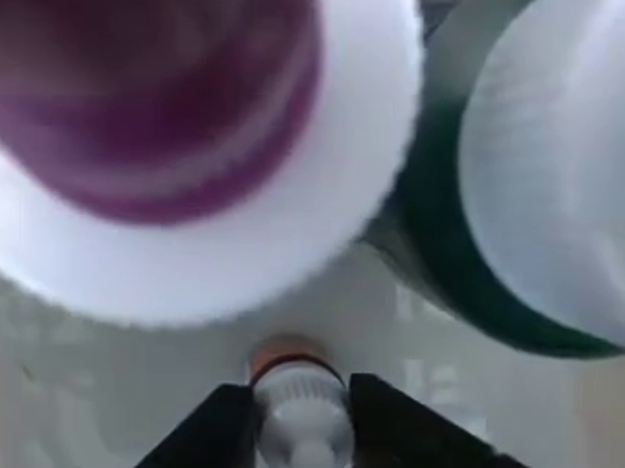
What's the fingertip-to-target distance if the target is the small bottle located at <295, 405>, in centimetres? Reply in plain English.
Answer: Straight-line range from the fingertips to the small bottle located at <295, 405>: 1.6 centimetres.
